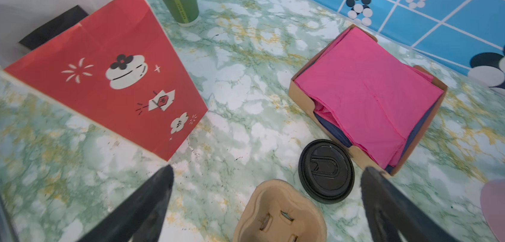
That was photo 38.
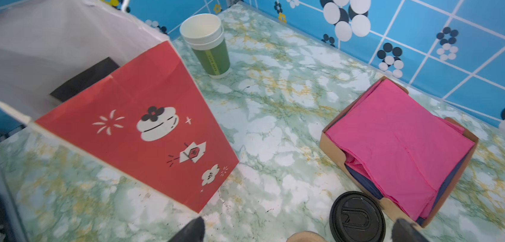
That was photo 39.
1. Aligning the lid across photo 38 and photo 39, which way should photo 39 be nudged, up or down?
Up.
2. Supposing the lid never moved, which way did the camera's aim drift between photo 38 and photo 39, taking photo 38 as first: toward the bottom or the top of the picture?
The top.
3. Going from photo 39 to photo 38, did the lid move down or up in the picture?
Up.
